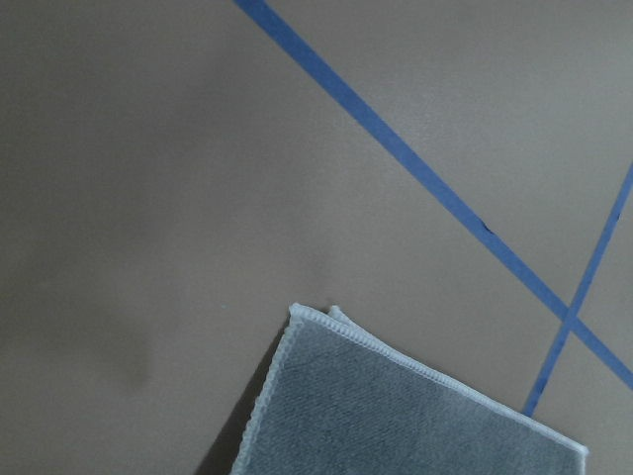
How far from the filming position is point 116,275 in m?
0.176

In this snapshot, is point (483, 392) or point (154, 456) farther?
point (483, 392)

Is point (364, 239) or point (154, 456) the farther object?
point (364, 239)

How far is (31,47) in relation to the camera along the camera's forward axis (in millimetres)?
160

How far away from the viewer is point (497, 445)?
0.868 ft

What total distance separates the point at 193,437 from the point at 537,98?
0.263 metres

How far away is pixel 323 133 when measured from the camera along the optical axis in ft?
0.699

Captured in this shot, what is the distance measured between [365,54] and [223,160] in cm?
8.9

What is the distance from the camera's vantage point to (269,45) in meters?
0.199

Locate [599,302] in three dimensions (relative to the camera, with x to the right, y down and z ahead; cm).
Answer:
(19.2, 4.3, 31.1)

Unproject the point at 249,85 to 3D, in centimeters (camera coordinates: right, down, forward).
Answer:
(-2.9, -6.6, 19.6)

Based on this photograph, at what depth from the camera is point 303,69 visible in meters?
0.207

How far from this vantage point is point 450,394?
249 mm

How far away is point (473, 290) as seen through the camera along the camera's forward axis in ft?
0.847

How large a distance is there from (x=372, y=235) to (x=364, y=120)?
0.056 m

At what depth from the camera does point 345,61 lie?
0.710 ft

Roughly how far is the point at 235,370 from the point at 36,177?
108 mm

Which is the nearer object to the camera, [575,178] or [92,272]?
[92,272]

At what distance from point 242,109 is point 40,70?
0.075 meters

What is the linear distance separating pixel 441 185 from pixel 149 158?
148mm

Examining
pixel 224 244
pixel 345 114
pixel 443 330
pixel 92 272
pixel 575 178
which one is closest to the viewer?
pixel 92 272

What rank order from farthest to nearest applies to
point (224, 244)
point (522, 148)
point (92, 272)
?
point (522, 148), point (224, 244), point (92, 272)

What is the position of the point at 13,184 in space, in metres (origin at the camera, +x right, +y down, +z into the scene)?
(-0.106, -0.019, 0.160)
